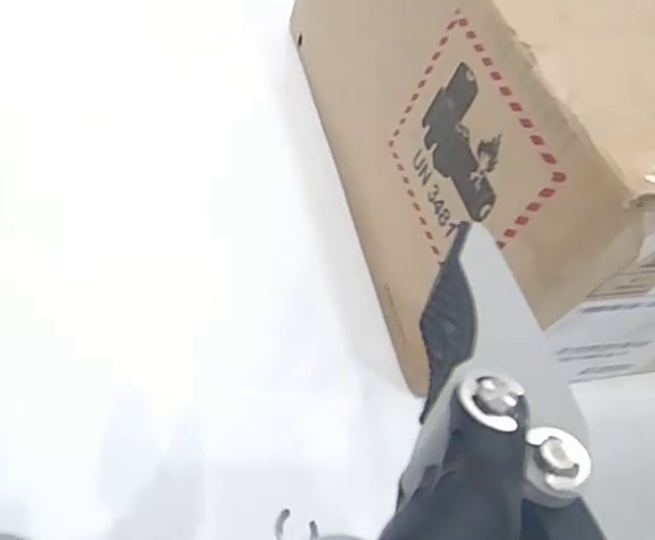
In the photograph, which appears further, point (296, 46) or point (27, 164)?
point (296, 46)

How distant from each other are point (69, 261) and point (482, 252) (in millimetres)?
247

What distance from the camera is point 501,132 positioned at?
251 mm

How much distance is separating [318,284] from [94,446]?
15.0 centimetres

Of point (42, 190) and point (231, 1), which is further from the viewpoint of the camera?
point (231, 1)

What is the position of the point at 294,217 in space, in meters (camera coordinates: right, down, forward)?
(-0.019, -0.032, 0.365)

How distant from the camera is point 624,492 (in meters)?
0.334

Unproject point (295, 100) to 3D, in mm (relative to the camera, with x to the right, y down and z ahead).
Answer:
(-20, -120, 418)

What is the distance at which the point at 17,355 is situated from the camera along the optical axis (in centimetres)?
26.8

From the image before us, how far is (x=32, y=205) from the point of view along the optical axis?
314 millimetres

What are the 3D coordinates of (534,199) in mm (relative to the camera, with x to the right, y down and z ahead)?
(75, -27, 243)

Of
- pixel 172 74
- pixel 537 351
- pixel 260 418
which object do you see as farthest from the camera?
pixel 172 74

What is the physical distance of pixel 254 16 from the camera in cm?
45.7

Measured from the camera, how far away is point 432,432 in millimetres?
96

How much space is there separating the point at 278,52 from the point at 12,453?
334 mm

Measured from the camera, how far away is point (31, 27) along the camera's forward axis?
0.385m

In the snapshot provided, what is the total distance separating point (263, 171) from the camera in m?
0.377

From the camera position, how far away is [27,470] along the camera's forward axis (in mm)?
243

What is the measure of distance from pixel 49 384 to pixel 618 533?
0.899 feet

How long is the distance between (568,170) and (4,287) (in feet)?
0.845

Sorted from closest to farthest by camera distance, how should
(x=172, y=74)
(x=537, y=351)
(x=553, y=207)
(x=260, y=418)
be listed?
(x=537, y=351), (x=553, y=207), (x=260, y=418), (x=172, y=74)

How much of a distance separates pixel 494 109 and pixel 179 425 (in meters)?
0.194

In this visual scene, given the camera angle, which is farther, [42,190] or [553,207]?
[42,190]
